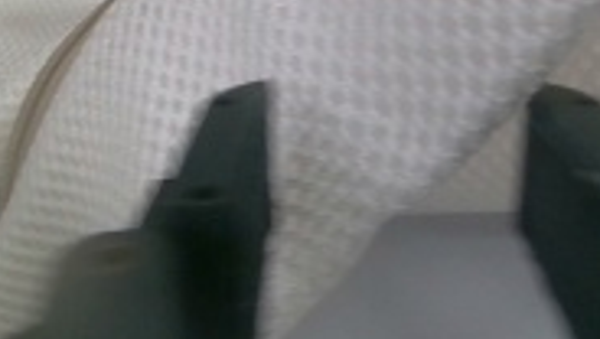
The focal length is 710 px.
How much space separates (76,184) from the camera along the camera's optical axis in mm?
150

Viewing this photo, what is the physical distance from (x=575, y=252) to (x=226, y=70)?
0.07 m

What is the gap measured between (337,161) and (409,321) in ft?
0.32

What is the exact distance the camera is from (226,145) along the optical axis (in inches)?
3.37

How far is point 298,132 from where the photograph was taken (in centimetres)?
11.0

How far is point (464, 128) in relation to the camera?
95mm

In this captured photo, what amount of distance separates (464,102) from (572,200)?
0.067 feet

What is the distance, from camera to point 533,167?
9.2 centimetres

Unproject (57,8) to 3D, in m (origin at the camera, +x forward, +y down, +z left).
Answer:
(0.288, -0.066, 0.098)

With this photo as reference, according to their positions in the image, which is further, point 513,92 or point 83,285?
point 513,92

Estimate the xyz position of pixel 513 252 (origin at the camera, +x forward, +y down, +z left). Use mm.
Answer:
(188, 22, -57)

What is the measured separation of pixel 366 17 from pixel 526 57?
2.5cm

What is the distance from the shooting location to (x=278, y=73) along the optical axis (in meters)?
0.11

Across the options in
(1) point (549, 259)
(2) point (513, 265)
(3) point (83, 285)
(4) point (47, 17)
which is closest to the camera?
(3) point (83, 285)

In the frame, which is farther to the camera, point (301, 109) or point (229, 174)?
point (301, 109)

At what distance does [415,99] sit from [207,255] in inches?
1.50

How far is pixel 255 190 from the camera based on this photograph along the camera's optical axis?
0.09 metres

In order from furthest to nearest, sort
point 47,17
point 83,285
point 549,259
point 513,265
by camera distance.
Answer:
1. point 47,17
2. point 513,265
3. point 549,259
4. point 83,285

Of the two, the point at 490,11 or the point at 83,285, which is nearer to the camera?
the point at 83,285

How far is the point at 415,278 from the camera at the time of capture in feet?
0.64

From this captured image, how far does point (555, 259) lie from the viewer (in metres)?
0.09

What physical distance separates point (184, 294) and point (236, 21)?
0.192 feet

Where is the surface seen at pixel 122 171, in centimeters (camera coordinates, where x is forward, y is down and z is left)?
(13.6, 0.0, 3.3)
